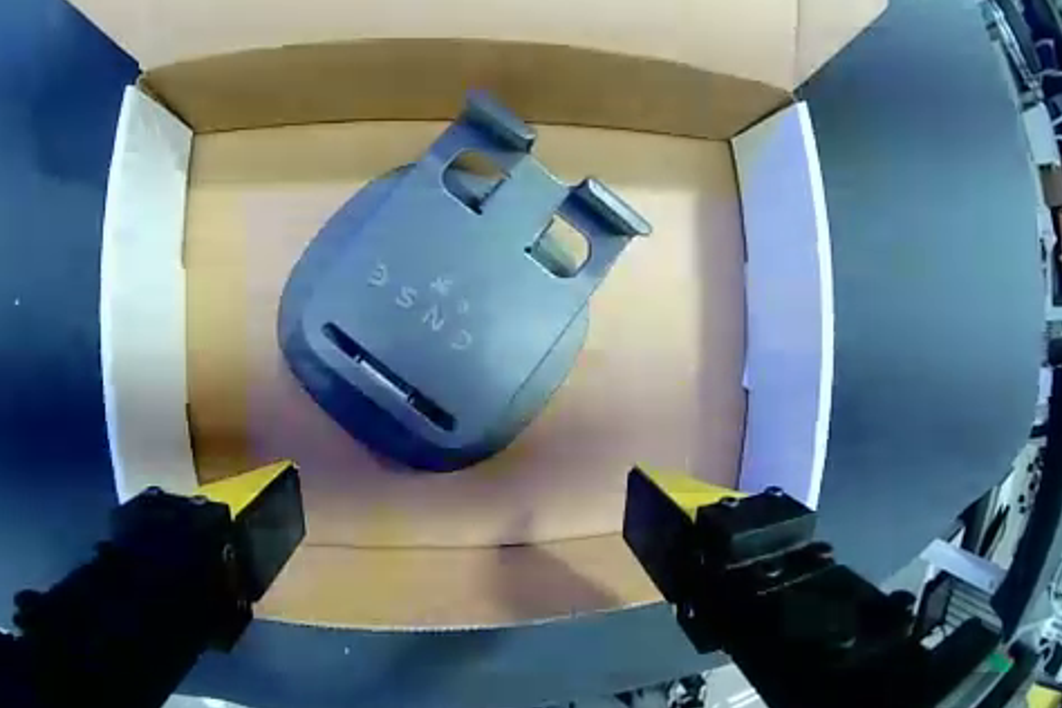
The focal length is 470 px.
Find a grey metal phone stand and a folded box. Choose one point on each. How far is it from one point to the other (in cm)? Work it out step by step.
Grey metal phone stand: at (429, 339), depth ≈ 11.2 cm
Folded box: at (151, 317), depth ≈ 11.8 cm
Difference across the image ≈ 8.4 cm
Depth difference = 11.8 - 11.2 = 0.6 cm
Total distance = √(difference across the image² + depth difference²) = √(8.4² + 0.6²) = 8.4 cm
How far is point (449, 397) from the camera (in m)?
0.113
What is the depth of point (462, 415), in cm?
11.3
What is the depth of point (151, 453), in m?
0.113
